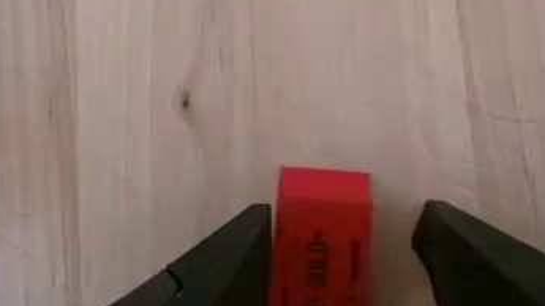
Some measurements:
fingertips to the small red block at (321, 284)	1in
